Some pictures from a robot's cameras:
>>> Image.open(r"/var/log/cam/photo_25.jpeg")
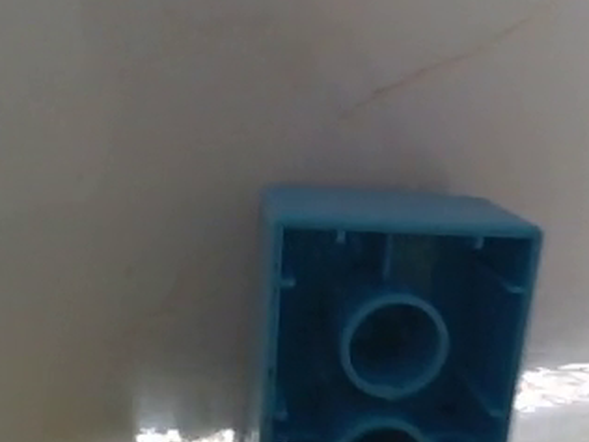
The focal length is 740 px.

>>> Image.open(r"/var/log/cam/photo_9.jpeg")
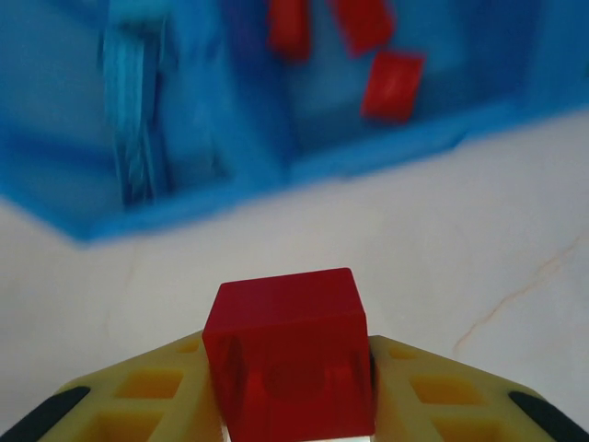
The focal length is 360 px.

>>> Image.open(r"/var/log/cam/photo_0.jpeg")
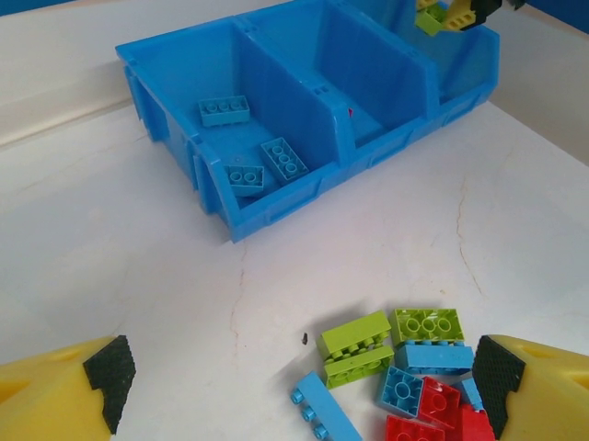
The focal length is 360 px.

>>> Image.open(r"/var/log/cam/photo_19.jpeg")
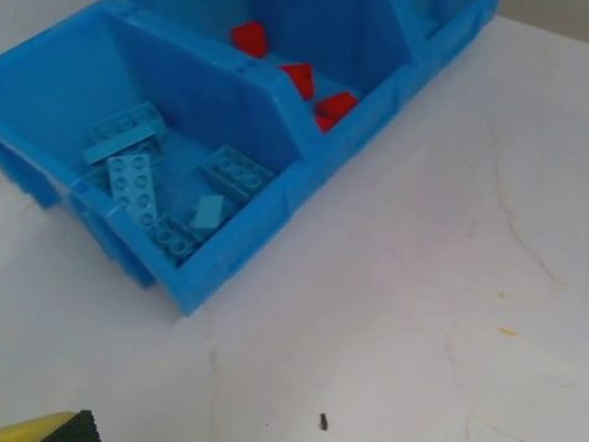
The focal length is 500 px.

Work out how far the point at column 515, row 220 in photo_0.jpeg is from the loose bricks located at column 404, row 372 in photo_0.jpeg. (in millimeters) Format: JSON {"result_mm": 271}
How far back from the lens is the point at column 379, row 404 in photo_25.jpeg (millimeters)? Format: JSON {"result_mm": 93}
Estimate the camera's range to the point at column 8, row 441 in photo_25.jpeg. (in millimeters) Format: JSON {"result_mm": 106}
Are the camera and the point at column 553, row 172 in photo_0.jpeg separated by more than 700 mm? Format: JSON {"result": false}
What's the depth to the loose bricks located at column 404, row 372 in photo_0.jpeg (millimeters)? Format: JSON {"result_mm": 316}
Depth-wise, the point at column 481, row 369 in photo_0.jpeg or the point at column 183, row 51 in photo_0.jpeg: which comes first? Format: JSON {"result": "point at column 481, row 369 in photo_0.jpeg"}
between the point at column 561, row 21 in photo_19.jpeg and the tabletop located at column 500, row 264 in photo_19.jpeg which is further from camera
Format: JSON {"result": "point at column 561, row 21 in photo_19.jpeg"}
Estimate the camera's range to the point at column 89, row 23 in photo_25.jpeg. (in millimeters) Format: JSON {"result_mm": 95}
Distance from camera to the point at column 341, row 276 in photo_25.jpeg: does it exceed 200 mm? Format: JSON {"result": false}
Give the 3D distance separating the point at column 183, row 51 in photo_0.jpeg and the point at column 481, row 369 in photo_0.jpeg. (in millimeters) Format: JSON {"result_mm": 448}
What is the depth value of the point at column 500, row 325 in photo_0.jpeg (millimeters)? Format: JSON {"result_mm": 376}
